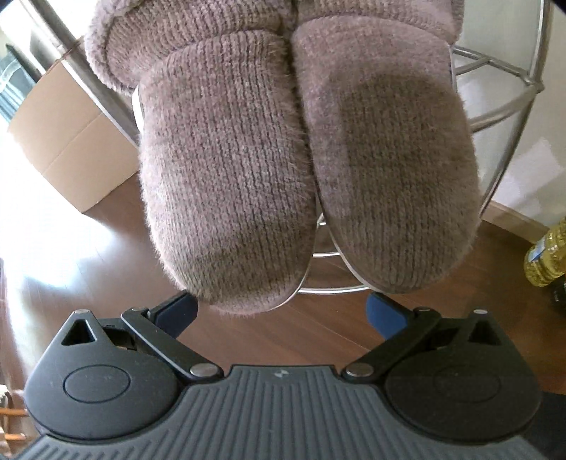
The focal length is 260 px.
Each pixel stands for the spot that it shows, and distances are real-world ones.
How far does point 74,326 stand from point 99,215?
144.3cm

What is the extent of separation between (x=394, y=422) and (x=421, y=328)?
1.69 inches

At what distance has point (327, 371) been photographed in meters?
0.061

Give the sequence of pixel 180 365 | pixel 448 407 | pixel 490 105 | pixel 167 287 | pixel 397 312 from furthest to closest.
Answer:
pixel 167 287, pixel 490 105, pixel 397 312, pixel 180 365, pixel 448 407

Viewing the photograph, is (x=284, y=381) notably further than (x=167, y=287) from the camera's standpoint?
No

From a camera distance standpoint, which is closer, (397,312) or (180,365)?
(180,365)

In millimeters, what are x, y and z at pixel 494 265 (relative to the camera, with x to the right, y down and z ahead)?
(547, 90, 517)

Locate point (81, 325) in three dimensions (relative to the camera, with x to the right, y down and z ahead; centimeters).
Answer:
(-7.3, 3.4, 7.1)

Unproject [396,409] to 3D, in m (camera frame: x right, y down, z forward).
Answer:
(0.025, 0.040, 0.045)

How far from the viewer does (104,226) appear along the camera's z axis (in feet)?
3.629

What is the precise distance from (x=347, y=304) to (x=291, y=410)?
1.968ft

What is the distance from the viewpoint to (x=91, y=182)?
1163 millimetres

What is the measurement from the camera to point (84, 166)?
108.2 centimetres

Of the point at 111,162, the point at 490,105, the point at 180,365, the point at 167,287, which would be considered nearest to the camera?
the point at 180,365

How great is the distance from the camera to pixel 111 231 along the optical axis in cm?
106.9

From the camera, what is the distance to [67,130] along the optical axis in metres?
0.898

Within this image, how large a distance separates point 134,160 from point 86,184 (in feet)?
1.113

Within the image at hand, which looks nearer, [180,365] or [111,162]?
[180,365]

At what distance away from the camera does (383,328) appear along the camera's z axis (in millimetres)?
112

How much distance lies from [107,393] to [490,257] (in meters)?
0.759

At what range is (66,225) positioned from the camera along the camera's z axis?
1305mm

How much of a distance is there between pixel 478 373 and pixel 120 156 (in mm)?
1482

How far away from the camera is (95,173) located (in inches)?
44.96
